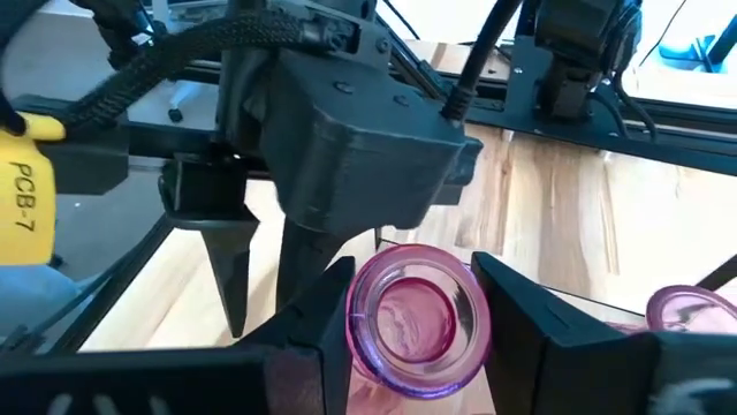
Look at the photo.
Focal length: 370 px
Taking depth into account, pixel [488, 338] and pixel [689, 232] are 377mm apart.
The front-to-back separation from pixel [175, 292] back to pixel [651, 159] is 76mm.
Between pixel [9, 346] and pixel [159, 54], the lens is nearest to pixel [159, 54].
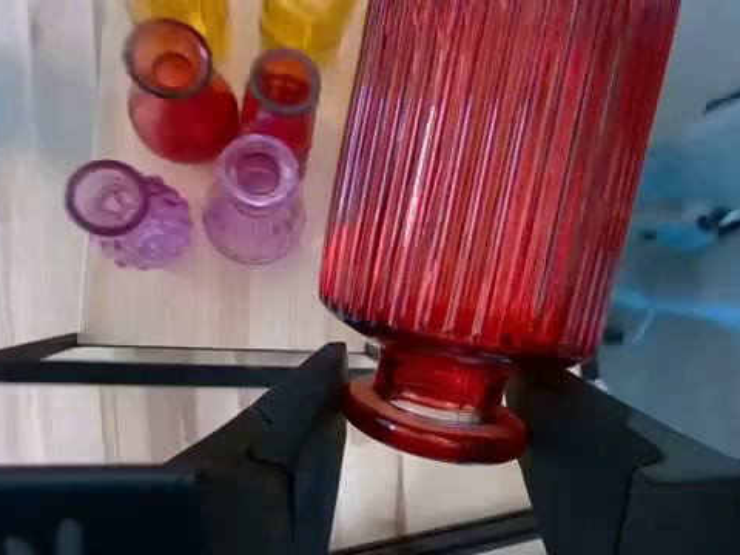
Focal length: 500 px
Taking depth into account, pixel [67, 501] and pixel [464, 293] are 57mm apart.
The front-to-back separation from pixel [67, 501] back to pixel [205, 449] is 29mm.
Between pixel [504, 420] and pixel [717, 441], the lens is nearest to pixel [504, 420].
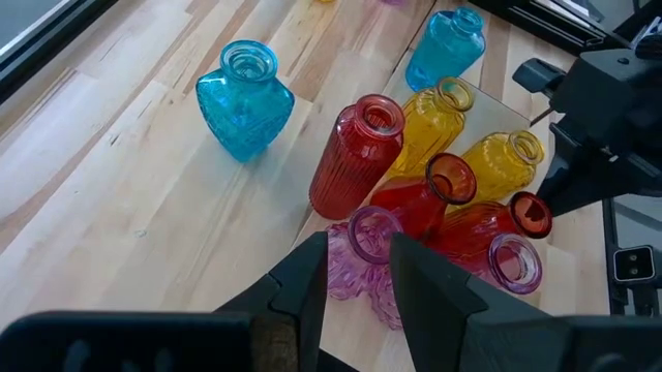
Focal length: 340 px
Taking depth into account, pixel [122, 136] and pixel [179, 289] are 172mm apart.
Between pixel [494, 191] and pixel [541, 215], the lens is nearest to pixel [541, 215].
